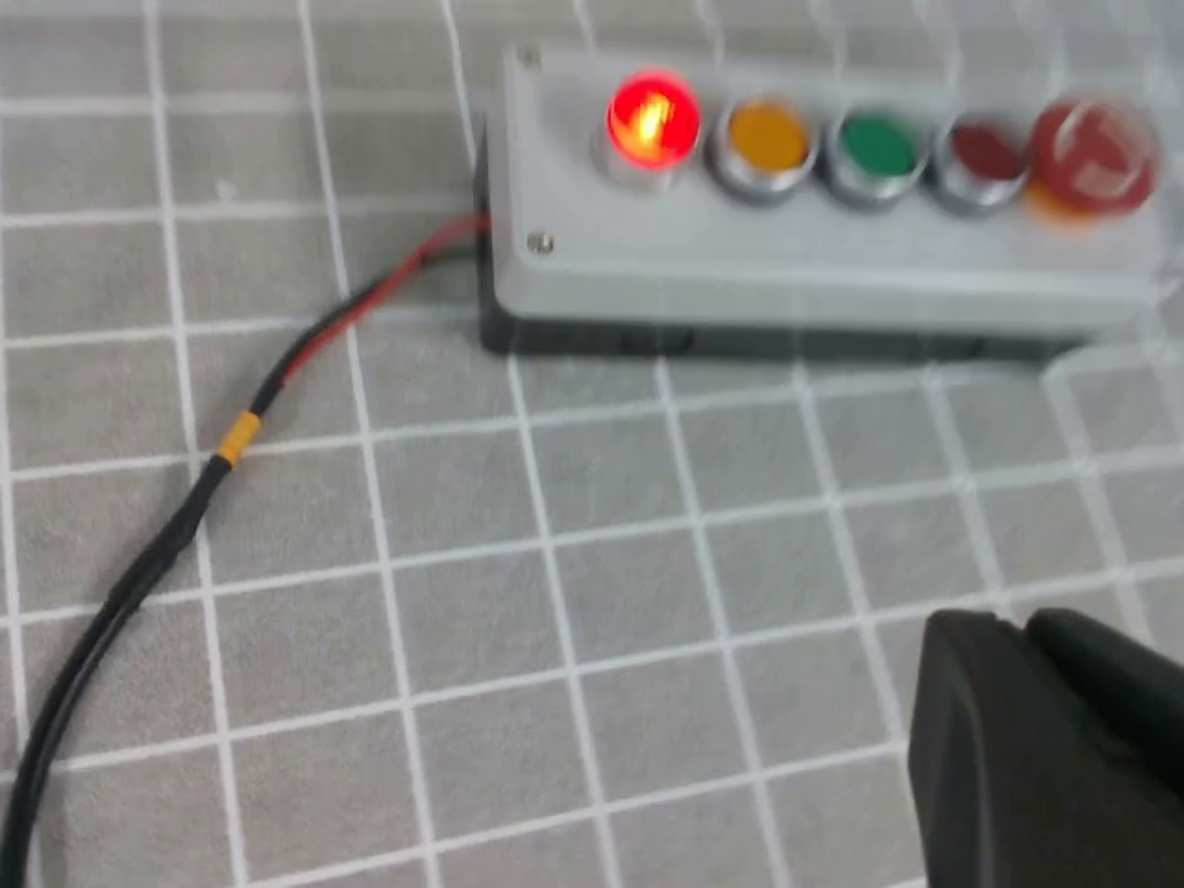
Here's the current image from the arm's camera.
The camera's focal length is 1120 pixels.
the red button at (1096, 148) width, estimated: 39 mm.
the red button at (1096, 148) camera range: 323 mm.
